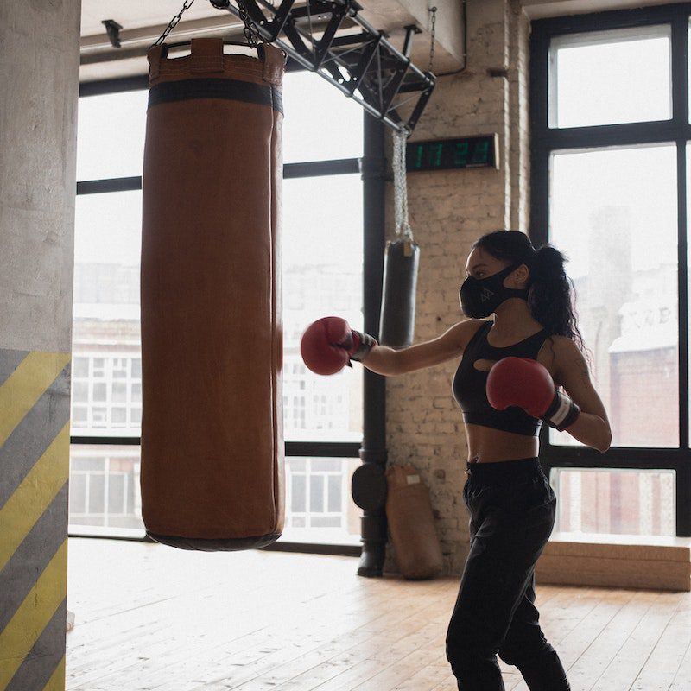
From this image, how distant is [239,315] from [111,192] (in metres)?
5.10

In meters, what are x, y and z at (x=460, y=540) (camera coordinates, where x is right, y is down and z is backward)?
(0.69, 1.17, -5.59)

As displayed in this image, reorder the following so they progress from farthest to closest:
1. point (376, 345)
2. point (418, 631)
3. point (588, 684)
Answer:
point (418, 631) > point (588, 684) > point (376, 345)

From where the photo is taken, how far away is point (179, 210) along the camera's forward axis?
87.0 inches

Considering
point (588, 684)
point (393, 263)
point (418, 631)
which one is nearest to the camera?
point (588, 684)

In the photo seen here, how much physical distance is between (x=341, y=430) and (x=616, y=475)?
179 centimetres

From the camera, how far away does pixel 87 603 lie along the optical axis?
4680mm

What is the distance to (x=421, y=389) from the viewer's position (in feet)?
18.9

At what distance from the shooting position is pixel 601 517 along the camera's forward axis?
572cm

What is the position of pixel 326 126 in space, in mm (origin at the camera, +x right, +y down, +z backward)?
(-126, -1485, -6332)

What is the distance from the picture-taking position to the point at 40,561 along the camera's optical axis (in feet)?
7.49

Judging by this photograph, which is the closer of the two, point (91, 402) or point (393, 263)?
point (393, 263)

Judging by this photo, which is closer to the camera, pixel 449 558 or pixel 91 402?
pixel 449 558

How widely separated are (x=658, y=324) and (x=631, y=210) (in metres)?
0.73

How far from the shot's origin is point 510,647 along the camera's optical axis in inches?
92.4

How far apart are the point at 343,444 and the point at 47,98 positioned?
4.15m

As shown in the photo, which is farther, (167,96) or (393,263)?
(393,263)

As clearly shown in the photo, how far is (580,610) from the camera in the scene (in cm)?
465

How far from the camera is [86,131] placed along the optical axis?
23.2ft

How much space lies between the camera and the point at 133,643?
3.90 meters

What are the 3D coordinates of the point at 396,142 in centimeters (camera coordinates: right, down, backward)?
(30, -120, -553)

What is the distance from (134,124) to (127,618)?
3923 millimetres

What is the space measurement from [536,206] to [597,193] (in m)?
0.38
